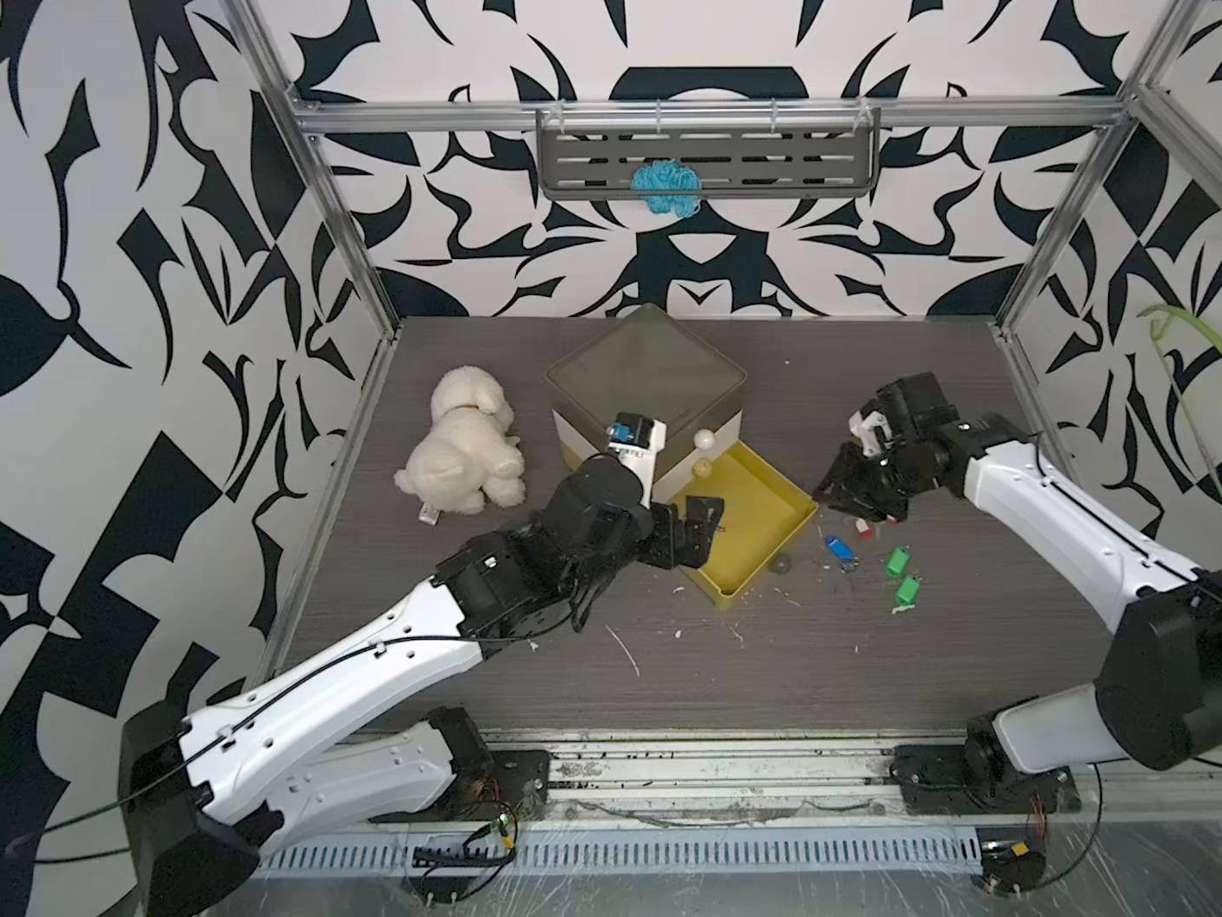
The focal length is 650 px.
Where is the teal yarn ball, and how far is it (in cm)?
(662, 173), 92.7 cm
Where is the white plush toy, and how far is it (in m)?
(471, 448), 0.924 m
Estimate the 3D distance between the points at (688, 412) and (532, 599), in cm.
38.2
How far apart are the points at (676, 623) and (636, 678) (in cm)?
8.4
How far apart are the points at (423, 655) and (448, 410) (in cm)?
56.7
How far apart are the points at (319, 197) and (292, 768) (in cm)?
86.4
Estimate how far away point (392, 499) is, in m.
0.943
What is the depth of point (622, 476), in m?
0.549
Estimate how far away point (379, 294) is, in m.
1.186
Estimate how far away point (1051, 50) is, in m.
0.898
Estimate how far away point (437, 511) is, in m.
0.948
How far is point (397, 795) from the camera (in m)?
0.581
